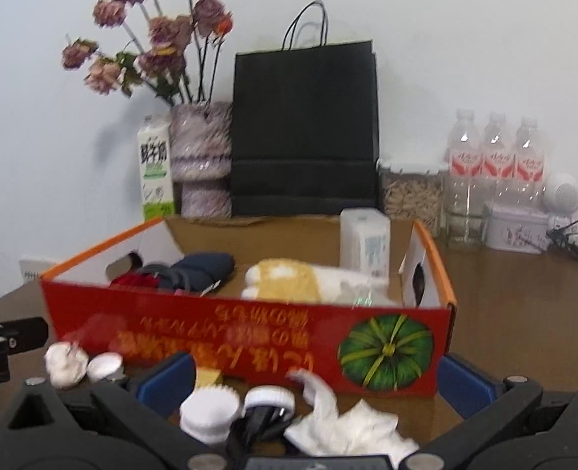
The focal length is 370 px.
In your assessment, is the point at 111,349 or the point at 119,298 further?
the point at 111,349

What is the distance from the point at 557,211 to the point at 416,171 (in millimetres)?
292

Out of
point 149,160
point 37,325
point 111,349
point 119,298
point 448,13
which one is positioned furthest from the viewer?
point 149,160

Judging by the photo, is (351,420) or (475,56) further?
(475,56)

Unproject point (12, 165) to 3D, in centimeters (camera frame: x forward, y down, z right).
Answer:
(104.6, -27.3, -100.0)

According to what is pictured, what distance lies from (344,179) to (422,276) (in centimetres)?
32.3

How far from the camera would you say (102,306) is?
260mm

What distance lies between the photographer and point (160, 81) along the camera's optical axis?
2.167 ft

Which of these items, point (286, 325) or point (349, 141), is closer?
point (286, 325)

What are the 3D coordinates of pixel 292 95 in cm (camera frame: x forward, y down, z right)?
(61.0, -24.1, 0.3)

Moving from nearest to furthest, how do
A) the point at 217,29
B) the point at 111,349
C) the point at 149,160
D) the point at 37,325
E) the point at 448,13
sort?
the point at 37,325 → the point at 111,349 → the point at 217,29 → the point at 448,13 → the point at 149,160

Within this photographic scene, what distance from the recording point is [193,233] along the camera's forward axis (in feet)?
1.603

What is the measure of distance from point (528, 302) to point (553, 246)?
268 mm

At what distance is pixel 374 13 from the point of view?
62.2 centimetres

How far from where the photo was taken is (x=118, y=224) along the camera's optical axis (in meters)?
0.937

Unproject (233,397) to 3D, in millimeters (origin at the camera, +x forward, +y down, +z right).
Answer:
(216, 101, -36)

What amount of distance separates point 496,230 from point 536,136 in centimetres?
21.8

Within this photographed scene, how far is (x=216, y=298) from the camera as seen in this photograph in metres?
0.231

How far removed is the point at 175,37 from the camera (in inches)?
21.55

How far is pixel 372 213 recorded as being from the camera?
39.7 centimetres

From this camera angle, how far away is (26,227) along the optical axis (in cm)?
109.0

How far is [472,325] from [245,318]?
22.2 centimetres

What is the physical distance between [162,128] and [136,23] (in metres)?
0.339
